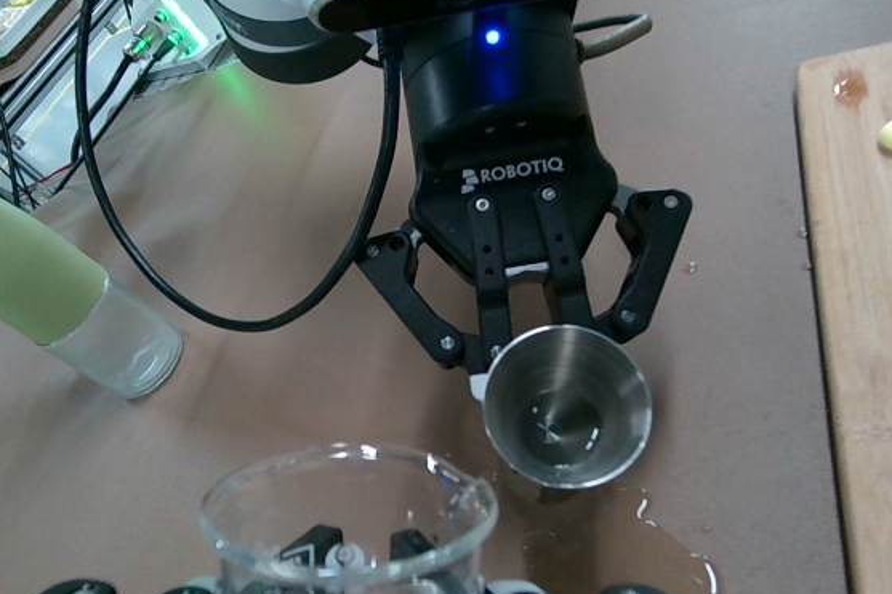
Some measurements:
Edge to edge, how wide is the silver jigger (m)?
about 0.047 m
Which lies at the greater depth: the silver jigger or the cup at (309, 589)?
the silver jigger
